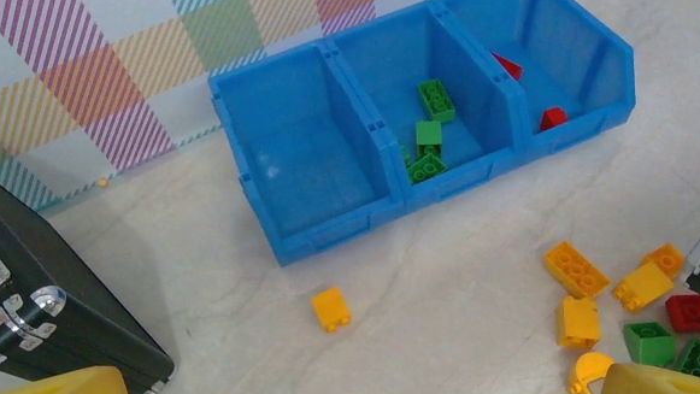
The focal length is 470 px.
Which side of the black case at (50,318) is the orange lego at (331,310) on in the image, left or right? -> right
Seen from the camera, does the black case at (50,318) have to move closer or farther to get over to the orange lego at (331,310)? -> farther
